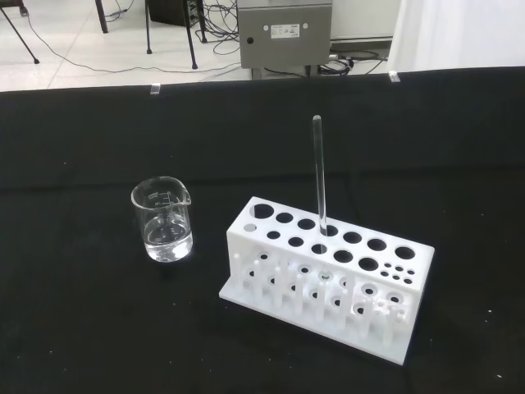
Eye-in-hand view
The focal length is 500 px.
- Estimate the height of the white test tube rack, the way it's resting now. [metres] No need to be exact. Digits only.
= 0.09
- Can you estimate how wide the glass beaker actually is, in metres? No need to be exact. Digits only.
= 0.06
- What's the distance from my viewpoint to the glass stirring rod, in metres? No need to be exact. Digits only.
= 0.48
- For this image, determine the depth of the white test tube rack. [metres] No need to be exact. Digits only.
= 0.55
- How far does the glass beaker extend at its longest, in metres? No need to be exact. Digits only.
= 0.11
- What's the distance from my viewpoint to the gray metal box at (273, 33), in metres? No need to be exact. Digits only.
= 2.41
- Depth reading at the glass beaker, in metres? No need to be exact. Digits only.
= 0.69
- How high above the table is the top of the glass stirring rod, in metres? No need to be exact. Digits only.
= 0.25
